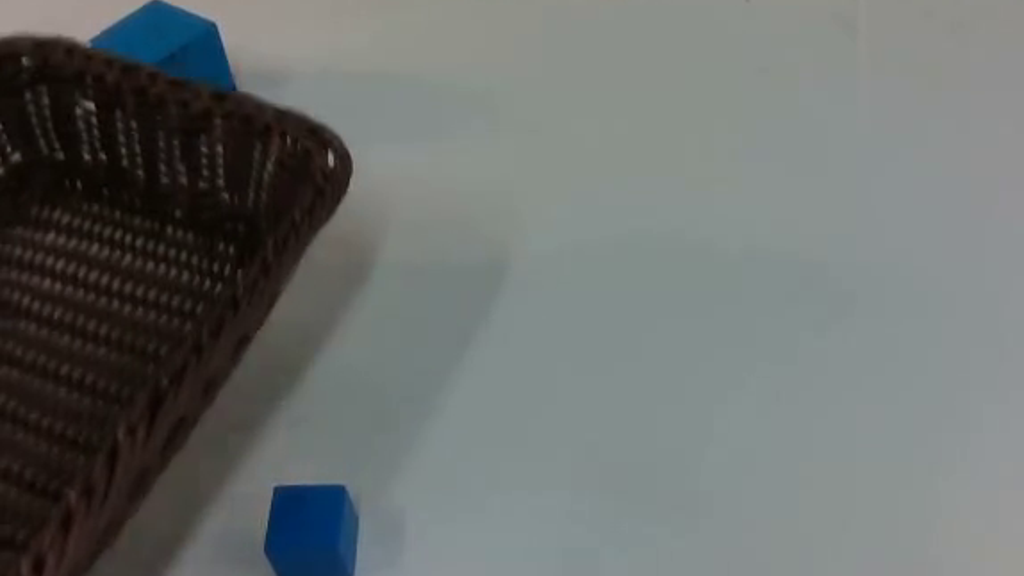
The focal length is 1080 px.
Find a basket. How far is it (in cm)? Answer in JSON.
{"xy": [165, 200], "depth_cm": 57.0}
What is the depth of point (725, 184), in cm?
61.6
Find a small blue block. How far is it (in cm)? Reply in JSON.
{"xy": [311, 530], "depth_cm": 42.4}
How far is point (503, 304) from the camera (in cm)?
55.4
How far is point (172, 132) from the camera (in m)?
0.547
